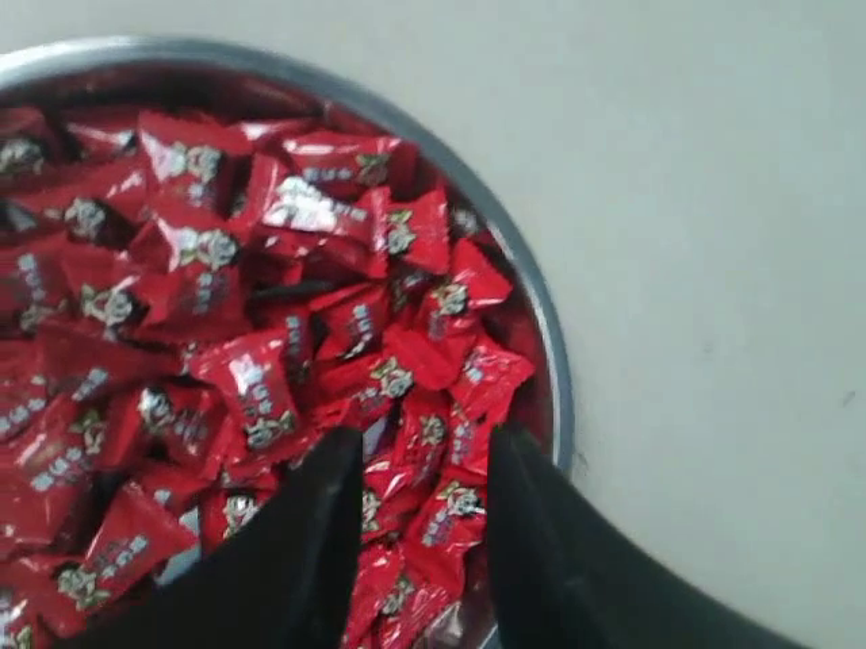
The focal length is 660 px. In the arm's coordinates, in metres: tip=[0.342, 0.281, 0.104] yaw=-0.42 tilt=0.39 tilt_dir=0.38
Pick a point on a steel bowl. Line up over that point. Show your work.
Steel bowl: at (206, 75)
Spot straight below the gripper: (333, 361)
Gap right in the image ~ -0.040 m
Gap up in the image ~ 0.089 m
Image right, in the arm's axes = (cos(yaw), sin(yaw)) = (cos(-0.42), sin(-0.42)) = (0.913, -0.408)
Image up, in the arm's axes = (-sin(yaw), cos(yaw)) = (0.408, 0.913)
Move = gap right * image right + gap up * image up = -0.040 * (0.913, -0.408) + 0.089 * (0.408, 0.913) = (0.000, 0.098) m
Goal = tip + move = (0.342, 0.281) + (0.000, 0.098) = (0.342, 0.379) m
Length of the move = sqrt(0.000**2 + 0.098**2) = 0.098 m
Already lined up (within 0.02 m)? 0.098 >= 0.02, so no
